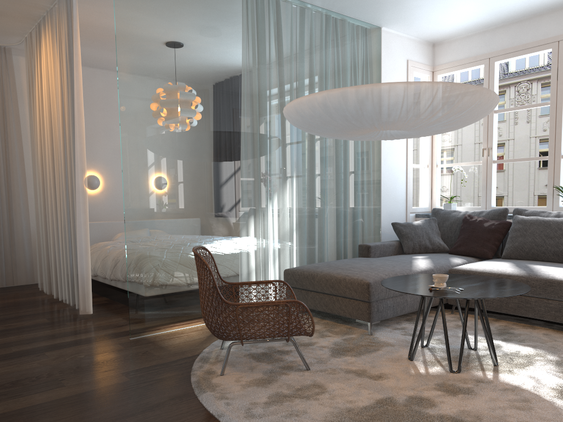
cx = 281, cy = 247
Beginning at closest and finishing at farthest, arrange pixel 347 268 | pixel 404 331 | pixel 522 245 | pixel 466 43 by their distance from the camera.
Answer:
pixel 404 331, pixel 347 268, pixel 522 245, pixel 466 43

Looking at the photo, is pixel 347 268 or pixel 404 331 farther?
pixel 347 268

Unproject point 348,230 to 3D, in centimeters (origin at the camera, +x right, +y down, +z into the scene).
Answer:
(69, -17, 499)

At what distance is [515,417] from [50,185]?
4452 millimetres

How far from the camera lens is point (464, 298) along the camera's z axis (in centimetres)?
252

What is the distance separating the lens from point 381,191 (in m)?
5.28

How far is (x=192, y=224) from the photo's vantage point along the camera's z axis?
3.83 metres

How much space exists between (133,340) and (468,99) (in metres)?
2.75

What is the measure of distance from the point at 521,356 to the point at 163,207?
2.65 meters

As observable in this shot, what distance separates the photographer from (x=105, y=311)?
14.8ft

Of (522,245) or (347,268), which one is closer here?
(347,268)

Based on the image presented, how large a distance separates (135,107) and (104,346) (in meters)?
1.71

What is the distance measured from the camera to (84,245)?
4.11 meters

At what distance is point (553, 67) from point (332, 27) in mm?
2186

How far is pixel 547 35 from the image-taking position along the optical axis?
4.76m

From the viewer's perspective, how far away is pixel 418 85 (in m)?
2.73

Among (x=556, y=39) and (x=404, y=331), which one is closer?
(x=404, y=331)

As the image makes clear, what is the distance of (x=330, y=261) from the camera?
4371 millimetres

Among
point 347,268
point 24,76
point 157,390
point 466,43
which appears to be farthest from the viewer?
point 24,76

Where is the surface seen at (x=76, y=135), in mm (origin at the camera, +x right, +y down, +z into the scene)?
(-1706, -930, 4050)

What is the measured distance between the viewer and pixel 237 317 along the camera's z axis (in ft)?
8.69

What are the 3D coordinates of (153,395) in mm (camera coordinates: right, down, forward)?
(-660, 767, 2511)

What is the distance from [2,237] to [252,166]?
3.32 meters
